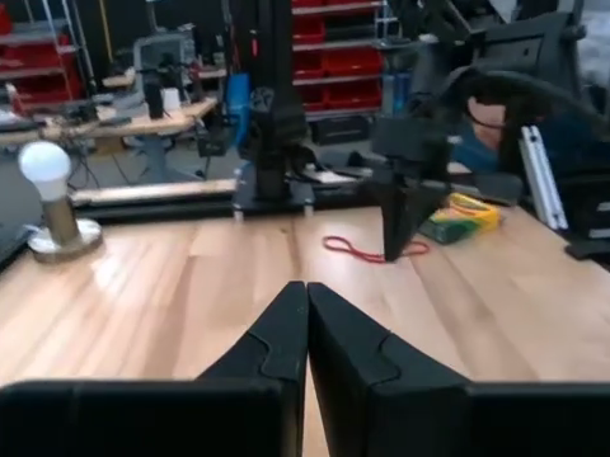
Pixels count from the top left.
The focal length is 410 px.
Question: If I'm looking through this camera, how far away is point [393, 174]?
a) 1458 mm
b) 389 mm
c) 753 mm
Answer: b

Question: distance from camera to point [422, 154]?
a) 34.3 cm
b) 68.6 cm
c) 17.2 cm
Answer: a

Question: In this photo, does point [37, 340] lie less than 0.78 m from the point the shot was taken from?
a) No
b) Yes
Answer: b

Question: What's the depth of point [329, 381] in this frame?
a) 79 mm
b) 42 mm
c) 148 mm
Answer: a

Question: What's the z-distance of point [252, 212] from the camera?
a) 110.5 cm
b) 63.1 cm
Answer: b

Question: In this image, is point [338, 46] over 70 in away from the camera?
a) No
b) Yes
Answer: b

